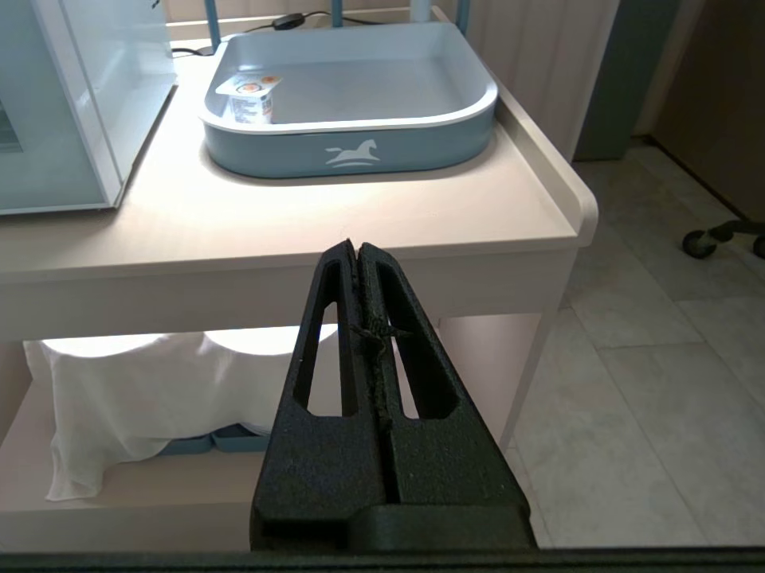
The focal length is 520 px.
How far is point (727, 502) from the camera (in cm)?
116.8
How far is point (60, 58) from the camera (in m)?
0.42
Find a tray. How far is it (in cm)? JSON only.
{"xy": [384, 94], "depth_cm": 71.2}
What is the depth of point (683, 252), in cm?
170.3
